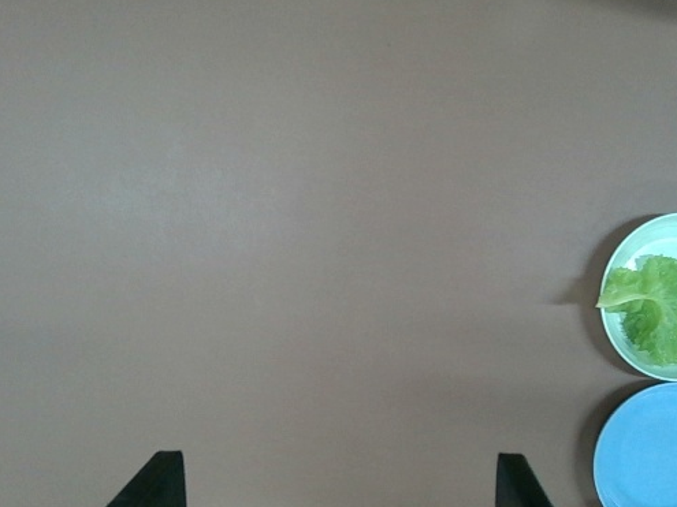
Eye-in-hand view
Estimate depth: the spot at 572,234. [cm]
61.8 cm
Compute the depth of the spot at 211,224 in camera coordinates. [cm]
63.0 cm
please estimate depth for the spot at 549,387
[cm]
61.8 cm
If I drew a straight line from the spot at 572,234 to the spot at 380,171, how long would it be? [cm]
24.1 cm
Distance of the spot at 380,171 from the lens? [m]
0.624 m
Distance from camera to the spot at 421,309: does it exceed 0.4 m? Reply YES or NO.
YES
